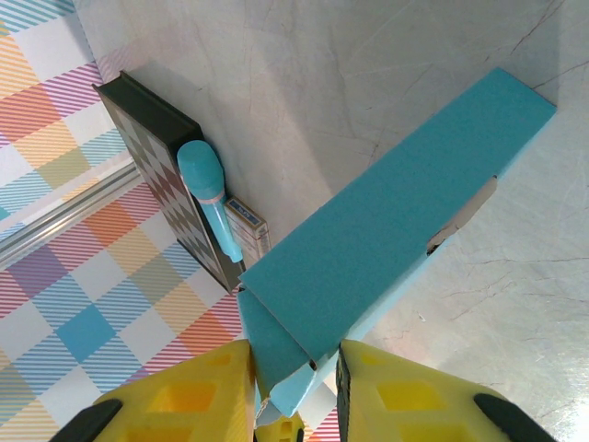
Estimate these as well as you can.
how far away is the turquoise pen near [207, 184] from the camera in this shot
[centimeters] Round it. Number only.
40
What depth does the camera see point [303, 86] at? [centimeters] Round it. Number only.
23
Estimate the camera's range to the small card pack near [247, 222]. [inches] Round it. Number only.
17
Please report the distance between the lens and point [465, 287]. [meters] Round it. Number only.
0.23
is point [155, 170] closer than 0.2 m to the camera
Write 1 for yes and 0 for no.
0
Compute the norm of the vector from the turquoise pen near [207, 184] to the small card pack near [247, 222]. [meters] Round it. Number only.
0.06
